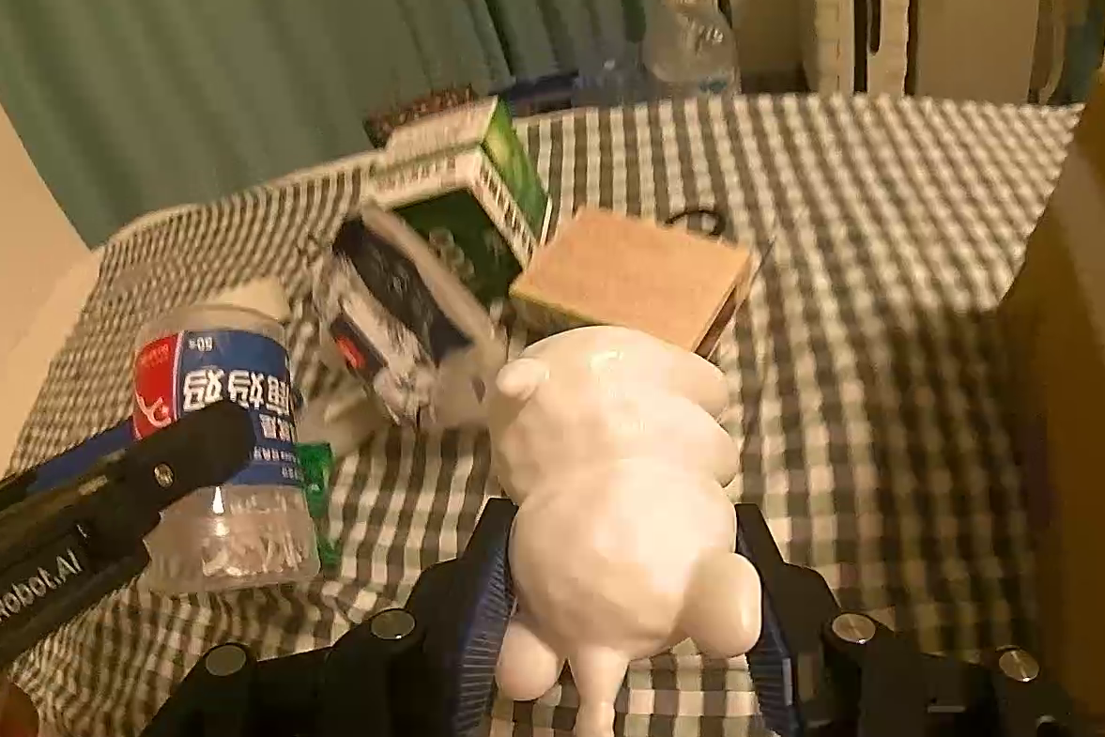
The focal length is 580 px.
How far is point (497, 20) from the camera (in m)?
1.744
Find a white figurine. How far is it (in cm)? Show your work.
Location: (615, 498)
Edge pixels: (509, 543), (737, 535)
Size in the image = sqrt((737 - 509)**2 + (543 - 535)**2) = 228 px
Real size ~ 4.1 cm
Depth = focal length * real size / size in the image = 580 * 4.1 / 228 = 10.4 cm
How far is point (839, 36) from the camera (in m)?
1.270
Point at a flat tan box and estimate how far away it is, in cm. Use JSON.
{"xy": [638, 286], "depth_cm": 27.6}
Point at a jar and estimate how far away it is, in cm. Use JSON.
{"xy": [243, 536], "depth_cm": 14.1}
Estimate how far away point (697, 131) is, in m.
0.390
